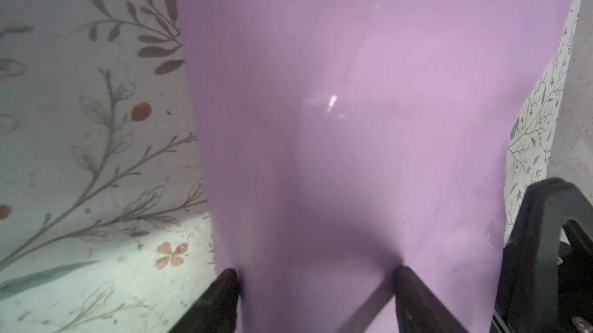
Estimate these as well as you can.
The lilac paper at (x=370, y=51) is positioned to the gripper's right.
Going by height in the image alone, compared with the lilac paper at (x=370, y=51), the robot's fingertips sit lower.
